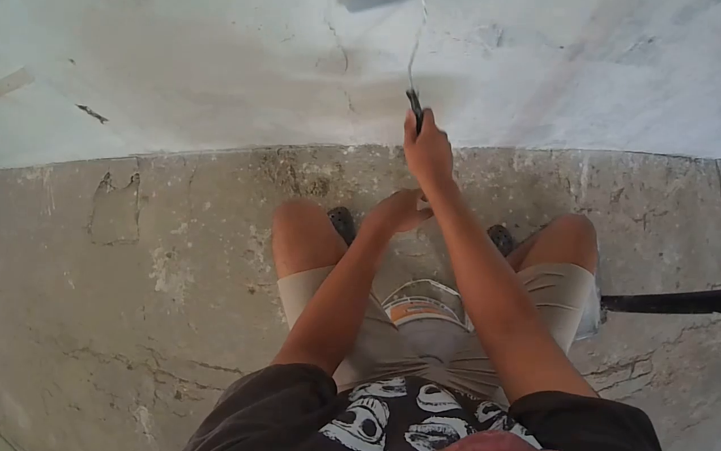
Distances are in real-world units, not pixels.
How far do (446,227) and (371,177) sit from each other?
2.079 feet

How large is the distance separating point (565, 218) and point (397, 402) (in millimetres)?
454

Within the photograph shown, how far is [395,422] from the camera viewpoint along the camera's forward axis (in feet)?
1.15

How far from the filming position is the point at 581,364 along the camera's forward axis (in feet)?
3.31

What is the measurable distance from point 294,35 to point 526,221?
36.11 inches

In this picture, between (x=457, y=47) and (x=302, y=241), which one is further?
(x=457, y=47)

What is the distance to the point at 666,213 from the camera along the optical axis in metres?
1.03

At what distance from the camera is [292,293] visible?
1.862ft

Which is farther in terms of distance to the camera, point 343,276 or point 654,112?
point 654,112

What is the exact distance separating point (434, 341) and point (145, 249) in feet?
3.43

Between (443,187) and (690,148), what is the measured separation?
1.45 metres

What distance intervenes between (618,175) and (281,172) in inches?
49.27

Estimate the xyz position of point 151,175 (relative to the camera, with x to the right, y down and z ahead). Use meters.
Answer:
(-0.817, -0.172, 1.171)

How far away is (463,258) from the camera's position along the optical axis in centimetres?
48.5

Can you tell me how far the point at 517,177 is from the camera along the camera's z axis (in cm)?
110.5

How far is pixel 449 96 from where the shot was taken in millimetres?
804

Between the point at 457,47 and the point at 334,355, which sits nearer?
the point at 334,355

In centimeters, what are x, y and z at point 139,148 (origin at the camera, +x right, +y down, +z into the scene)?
(-87.9, -27.5, 115.3)

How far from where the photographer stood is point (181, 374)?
1.03 m

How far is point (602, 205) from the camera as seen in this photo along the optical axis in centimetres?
105.7

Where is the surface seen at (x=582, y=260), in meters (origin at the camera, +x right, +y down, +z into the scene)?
(0.389, 0.074, 0.523)

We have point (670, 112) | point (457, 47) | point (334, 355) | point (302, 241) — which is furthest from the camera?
point (670, 112)

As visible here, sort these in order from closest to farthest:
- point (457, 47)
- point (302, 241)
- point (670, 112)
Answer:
point (302, 241) < point (457, 47) < point (670, 112)
